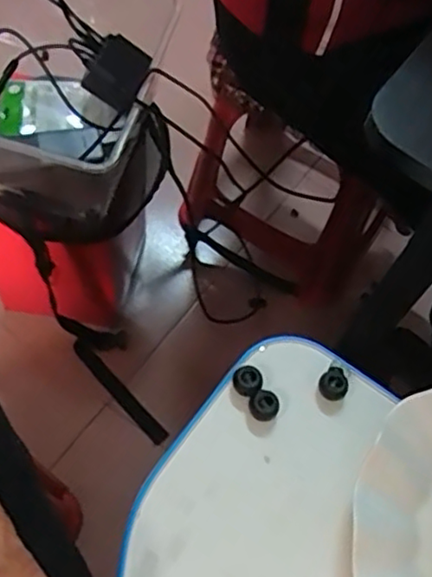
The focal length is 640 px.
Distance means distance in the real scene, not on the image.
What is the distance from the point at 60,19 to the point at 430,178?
0.636 m

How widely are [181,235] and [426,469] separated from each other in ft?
2.839

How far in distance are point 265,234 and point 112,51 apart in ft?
1.311

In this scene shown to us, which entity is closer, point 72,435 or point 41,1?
point 41,1

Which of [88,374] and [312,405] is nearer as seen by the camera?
[312,405]

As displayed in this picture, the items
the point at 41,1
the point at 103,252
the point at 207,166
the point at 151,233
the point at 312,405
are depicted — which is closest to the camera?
the point at 312,405

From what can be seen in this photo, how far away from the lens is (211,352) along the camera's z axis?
1.075m

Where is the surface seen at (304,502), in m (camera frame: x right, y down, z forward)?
(0.050, 0.119, 0.360)

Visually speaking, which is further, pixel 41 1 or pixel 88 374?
pixel 88 374

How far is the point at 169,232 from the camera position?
1.202 metres

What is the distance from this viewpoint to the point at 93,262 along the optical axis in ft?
3.119

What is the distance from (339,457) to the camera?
0.369 meters

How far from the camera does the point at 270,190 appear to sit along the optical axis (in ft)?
4.151

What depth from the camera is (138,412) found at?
3.411 feet

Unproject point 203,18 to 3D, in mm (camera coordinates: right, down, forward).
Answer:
(-37, -765, 1792)

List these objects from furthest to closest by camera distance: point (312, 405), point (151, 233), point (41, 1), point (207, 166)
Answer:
point (151, 233)
point (207, 166)
point (41, 1)
point (312, 405)

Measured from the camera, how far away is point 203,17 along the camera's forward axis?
1.791 meters

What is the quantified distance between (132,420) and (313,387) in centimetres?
68.3

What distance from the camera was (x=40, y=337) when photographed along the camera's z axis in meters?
1.059

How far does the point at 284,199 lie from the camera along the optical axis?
4.163ft

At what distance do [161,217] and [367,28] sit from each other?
61.1 cm

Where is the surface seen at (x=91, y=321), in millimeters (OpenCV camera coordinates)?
(-199, 53, 1041)

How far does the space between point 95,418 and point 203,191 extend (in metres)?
0.417
